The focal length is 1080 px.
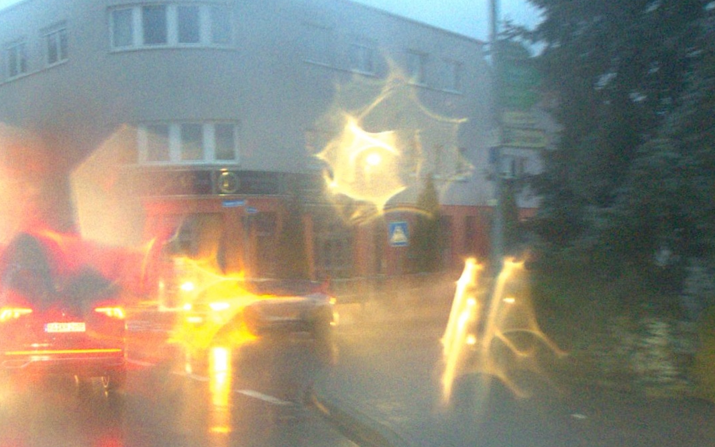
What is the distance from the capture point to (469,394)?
39.8 ft

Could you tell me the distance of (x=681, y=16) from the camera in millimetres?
14264

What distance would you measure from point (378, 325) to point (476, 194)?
40.6 feet

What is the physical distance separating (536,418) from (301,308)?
16620 mm

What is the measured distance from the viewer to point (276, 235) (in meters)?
39.8

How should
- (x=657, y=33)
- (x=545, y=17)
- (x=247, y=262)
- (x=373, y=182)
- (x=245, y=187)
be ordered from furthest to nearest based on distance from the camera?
(x=373, y=182) > (x=247, y=262) > (x=245, y=187) > (x=545, y=17) > (x=657, y=33)

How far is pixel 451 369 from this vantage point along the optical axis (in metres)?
14.8

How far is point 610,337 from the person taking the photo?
15691 mm

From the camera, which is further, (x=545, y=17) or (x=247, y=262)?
(x=247, y=262)

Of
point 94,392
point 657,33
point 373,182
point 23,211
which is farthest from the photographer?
point 373,182

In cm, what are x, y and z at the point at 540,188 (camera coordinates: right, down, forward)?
(292, -52, 1763)

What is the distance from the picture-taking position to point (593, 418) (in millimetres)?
10308

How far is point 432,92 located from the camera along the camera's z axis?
44900mm

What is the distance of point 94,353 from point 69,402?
65cm

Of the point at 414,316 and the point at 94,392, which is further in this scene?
the point at 414,316

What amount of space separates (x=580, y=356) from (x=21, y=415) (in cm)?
774

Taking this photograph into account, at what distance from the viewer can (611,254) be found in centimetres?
1420

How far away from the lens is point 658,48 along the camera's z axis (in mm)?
14864

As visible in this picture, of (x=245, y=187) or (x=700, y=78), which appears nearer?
(x=700, y=78)

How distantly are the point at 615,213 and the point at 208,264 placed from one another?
2400 centimetres

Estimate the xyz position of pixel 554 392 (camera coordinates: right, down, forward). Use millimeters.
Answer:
(2157, 1769, 11966)

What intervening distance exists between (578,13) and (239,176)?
733 inches

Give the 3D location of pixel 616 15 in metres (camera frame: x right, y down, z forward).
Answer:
(3.39, -2.59, 14.56)
